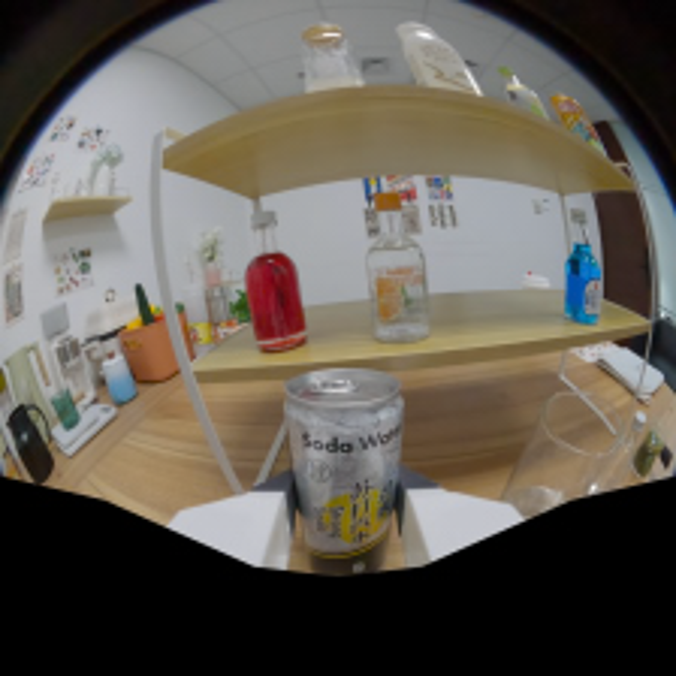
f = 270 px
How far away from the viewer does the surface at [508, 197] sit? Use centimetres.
157.5

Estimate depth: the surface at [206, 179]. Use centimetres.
19.0

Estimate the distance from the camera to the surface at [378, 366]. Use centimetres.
15.2

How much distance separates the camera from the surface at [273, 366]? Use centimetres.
15.9

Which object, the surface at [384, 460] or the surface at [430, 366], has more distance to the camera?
surface at [430, 366]

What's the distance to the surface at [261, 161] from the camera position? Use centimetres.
18.7

